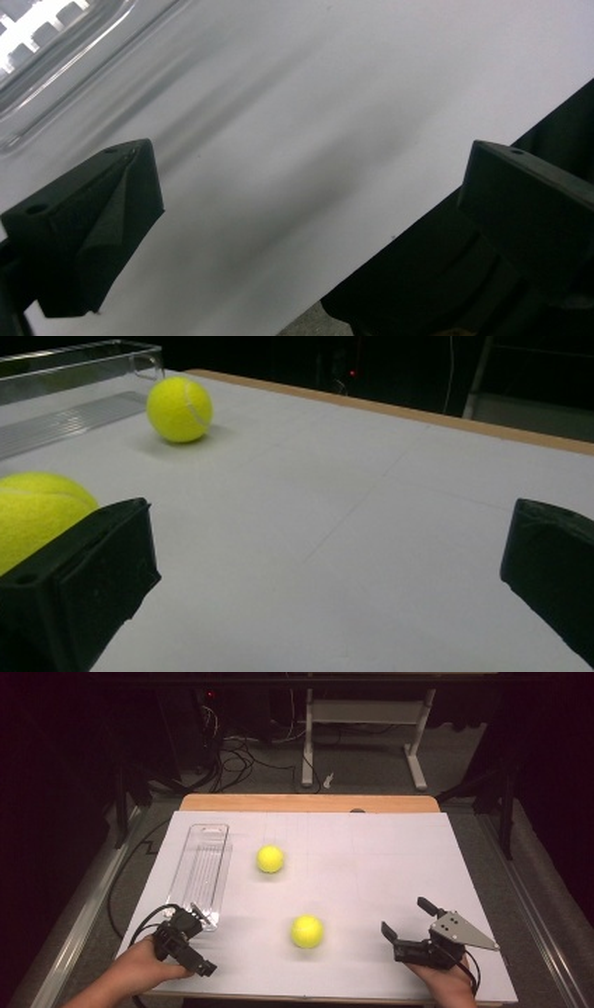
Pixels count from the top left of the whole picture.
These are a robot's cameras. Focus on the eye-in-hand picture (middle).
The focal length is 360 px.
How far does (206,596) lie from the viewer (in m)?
0.203

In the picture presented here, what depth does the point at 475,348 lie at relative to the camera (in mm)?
1295

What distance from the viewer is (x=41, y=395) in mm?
349

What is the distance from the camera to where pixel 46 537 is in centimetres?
17.7

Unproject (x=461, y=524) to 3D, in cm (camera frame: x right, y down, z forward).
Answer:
(12.1, 1.5, 26.1)

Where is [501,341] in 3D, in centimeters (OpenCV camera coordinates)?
(78.4, -62.2, 133.9)

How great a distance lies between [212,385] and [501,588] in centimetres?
49.5

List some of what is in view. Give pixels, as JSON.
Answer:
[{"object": "clear plastic tray", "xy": [51, 379]}]

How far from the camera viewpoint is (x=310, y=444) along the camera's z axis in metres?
0.377

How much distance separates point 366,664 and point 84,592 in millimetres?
141

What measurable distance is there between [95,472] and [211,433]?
0.128 m

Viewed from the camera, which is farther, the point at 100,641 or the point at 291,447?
the point at 291,447

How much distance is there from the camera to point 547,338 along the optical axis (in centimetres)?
126.7

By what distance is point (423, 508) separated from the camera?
27.8 centimetres

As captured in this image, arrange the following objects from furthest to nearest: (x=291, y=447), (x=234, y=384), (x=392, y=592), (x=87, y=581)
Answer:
(x=234, y=384)
(x=291, y=447)
(x=392, y=592)
(x=87, y=581)

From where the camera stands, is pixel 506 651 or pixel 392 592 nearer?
pixel 506 651

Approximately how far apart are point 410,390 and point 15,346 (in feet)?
4.485

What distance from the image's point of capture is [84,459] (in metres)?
0.346
